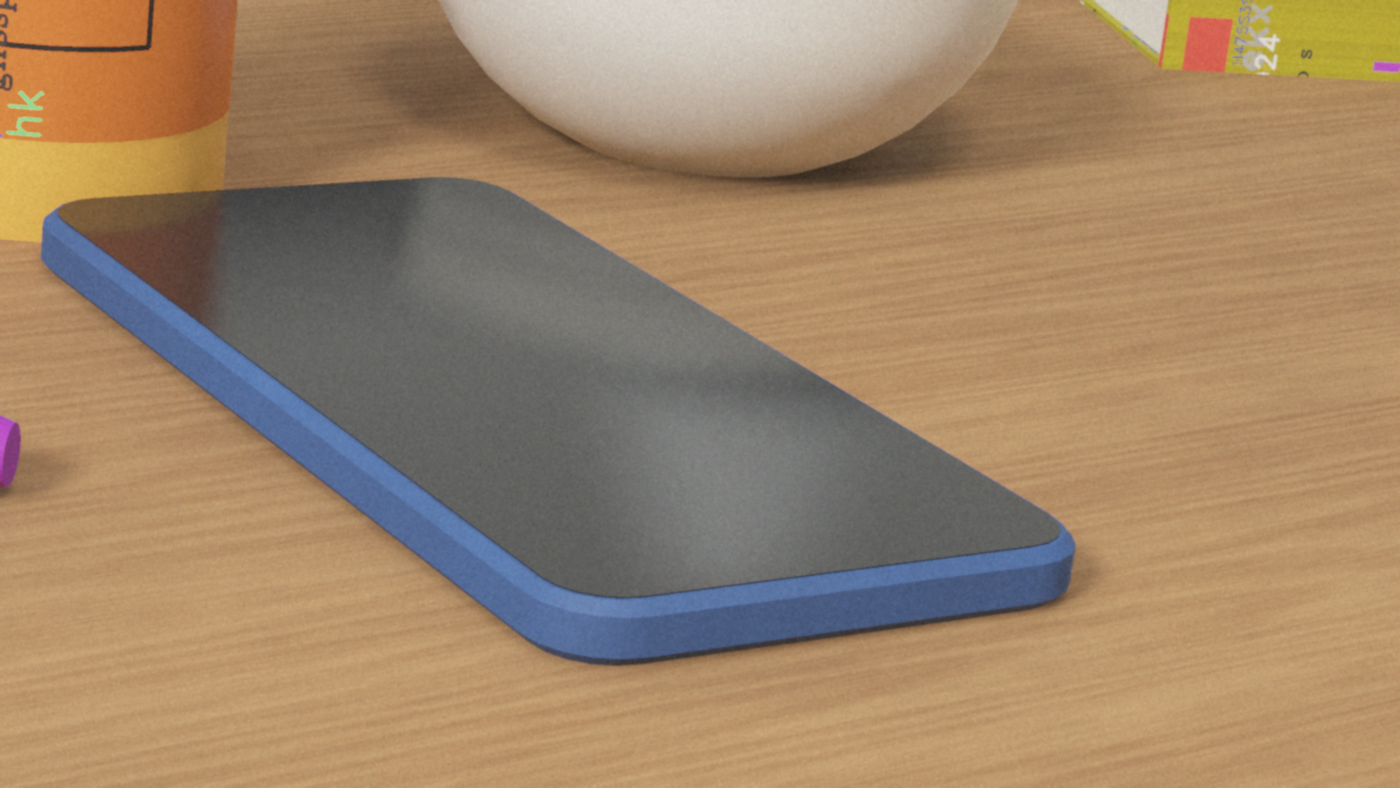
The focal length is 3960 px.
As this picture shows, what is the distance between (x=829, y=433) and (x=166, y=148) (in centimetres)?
12.4

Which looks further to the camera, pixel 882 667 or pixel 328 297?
pixel 328 297

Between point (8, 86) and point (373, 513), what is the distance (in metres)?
0.12

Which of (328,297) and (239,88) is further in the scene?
(239,88)

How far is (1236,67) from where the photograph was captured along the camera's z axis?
749 mm

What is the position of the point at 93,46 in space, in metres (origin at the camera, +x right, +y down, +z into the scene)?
(-0.086, -0.049, 0.561)

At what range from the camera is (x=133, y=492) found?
480 millimetres

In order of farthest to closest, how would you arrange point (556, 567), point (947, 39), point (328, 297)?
1. point (947, 39)
2. point (328, 297)
3. point (556, 567)

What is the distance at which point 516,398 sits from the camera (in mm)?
503

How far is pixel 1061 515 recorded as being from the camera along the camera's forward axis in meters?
0.51

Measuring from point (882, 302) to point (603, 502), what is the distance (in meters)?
0.12

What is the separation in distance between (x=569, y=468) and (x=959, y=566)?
5.0 cm

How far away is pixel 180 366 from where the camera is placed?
1.704 ft

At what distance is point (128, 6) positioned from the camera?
562mm

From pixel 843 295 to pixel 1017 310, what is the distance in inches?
1.03

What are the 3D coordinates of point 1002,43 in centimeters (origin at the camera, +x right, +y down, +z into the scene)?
(5.7, -6.6, 75.1)

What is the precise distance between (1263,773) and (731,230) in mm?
197

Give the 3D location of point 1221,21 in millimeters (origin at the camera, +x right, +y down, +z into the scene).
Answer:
(98, -70, 745)

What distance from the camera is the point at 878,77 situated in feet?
2.03

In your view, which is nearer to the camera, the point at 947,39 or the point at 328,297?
the point at 328,297

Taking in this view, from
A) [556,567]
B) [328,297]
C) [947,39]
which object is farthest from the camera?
[947,39]

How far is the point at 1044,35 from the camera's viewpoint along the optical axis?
29.96 inches

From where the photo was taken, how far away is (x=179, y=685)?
428mm
